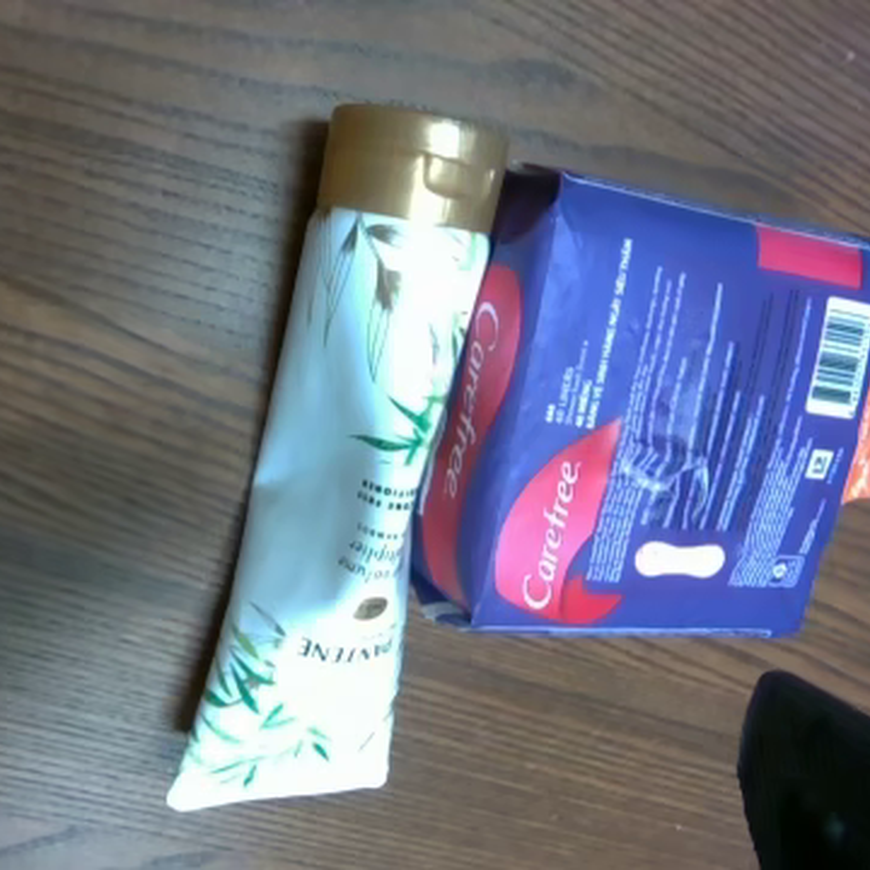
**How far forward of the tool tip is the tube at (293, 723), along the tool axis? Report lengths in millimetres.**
99 mm

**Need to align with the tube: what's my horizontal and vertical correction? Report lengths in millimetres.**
left: 7 mm, then down: 105 mm

